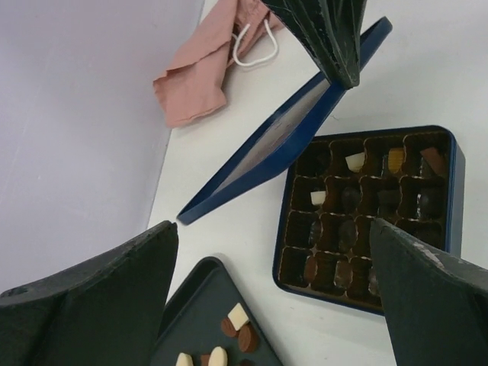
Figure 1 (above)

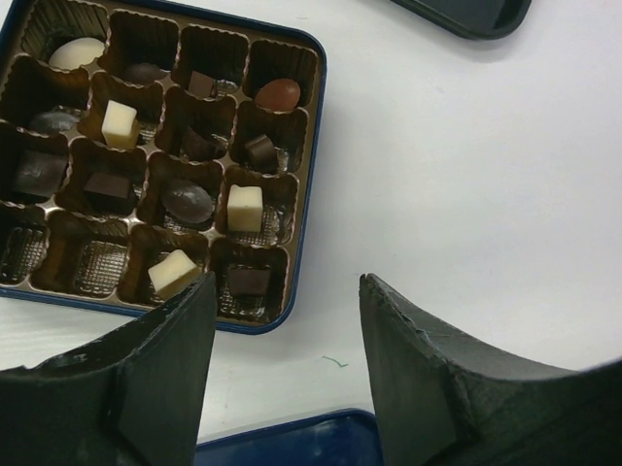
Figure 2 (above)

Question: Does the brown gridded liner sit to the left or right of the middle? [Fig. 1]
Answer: right

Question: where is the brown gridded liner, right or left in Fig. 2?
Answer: left

